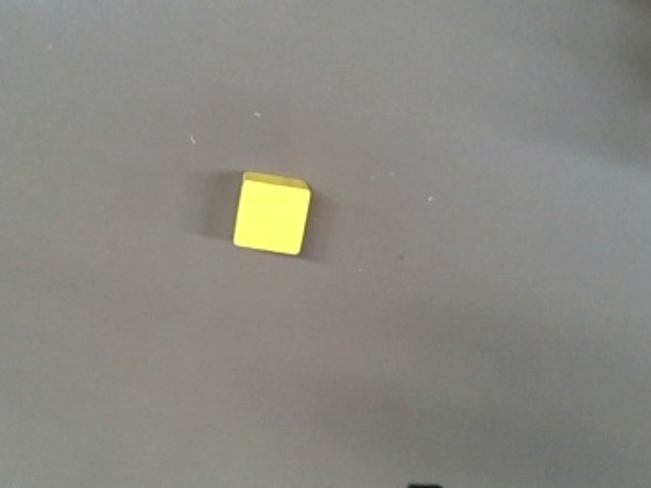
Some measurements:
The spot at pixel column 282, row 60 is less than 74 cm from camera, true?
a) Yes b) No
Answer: a
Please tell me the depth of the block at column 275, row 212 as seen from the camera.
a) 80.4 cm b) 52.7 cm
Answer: b
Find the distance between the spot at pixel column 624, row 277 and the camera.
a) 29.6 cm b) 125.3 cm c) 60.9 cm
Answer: c
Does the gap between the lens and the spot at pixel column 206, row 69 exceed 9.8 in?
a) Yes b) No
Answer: a
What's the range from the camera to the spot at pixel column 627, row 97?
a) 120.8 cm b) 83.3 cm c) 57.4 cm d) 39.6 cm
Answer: c
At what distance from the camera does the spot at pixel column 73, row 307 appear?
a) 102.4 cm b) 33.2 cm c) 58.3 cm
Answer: c
